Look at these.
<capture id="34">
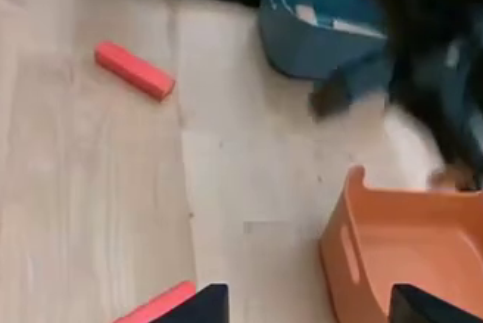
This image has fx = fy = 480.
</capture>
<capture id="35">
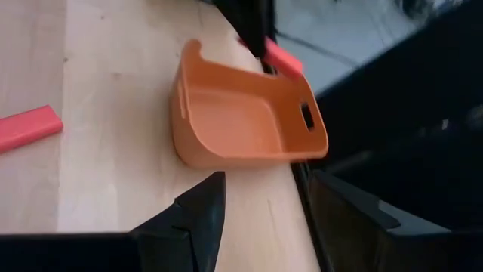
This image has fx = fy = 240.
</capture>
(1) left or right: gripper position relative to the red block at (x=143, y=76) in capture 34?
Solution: right
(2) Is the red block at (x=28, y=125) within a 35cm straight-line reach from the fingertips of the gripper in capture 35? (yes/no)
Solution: yes
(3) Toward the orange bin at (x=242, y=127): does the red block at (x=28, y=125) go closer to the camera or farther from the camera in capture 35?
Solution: farther
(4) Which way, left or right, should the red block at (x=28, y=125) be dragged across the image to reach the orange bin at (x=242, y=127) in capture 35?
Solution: right
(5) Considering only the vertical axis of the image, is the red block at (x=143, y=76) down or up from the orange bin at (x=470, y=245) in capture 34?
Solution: up
